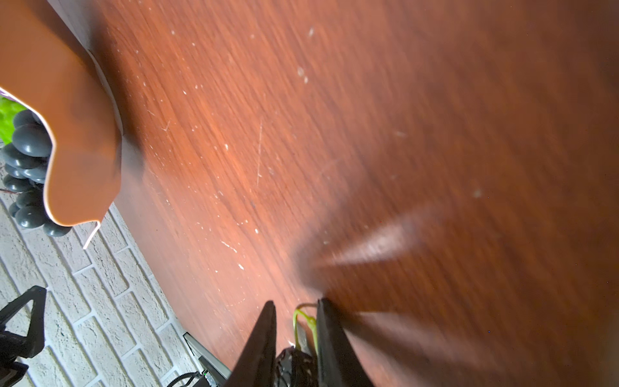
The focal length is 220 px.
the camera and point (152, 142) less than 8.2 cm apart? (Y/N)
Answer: N
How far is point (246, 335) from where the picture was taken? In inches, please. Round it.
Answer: About 8 in from the camera.
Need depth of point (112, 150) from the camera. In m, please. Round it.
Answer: Approximately 0.19 m.
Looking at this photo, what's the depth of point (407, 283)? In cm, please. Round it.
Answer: 6 cm or so.
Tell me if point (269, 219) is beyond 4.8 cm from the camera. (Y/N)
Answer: Y
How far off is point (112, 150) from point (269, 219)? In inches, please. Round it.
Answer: Best guess: 7 in.
